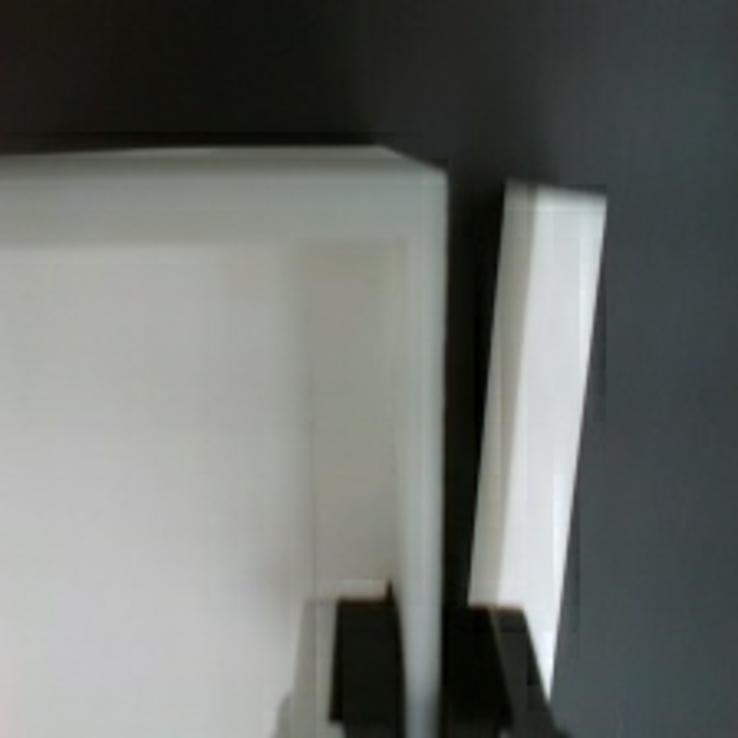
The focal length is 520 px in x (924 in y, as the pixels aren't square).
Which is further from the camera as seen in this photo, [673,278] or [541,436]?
[673,278]

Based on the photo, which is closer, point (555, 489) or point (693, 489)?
point (555, 489)

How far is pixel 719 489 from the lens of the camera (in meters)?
0.199

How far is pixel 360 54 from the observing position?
171 millimetres

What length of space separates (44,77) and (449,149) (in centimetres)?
13.1

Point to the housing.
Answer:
[199, 397]

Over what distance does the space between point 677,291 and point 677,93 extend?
3.9cm

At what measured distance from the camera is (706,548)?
20.2cm

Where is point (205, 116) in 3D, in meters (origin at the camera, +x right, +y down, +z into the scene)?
(-0.055, -0.045, 0.170)

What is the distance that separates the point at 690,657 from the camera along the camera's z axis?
0.681 ft

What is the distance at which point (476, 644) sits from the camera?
0.320 ft

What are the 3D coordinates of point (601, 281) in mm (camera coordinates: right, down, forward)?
(81, -16, 186)

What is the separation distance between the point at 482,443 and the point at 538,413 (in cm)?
3.4

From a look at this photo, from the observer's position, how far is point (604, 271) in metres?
0.186

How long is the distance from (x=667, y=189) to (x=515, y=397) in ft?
0.248

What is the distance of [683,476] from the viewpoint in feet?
0.647

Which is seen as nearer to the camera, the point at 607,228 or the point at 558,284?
the point at 558,284

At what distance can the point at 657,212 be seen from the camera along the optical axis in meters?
0.184
